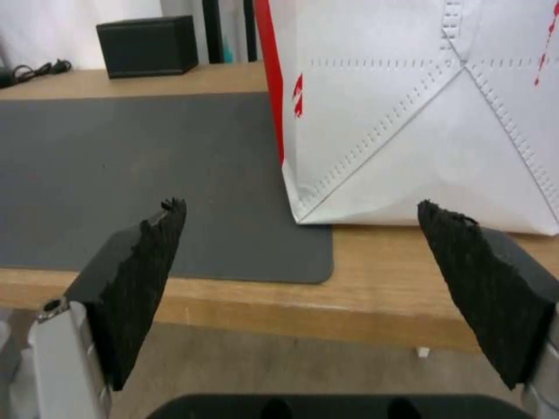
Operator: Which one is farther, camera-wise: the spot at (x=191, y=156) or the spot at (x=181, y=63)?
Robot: The spot at (x=181, y=63) is the farther one.
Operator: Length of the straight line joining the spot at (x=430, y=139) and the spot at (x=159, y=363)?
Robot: They're about 1.217 m apart.
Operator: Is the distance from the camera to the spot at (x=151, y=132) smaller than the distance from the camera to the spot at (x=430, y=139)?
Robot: no
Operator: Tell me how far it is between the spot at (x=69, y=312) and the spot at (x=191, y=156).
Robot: About 0.338 m apart.
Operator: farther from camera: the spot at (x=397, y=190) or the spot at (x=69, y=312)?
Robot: The spot at (x=397, y=190) sits farther back.
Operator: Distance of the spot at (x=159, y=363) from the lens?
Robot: 1.140 m or so.
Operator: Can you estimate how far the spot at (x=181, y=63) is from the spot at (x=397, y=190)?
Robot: roughly 0.653 m
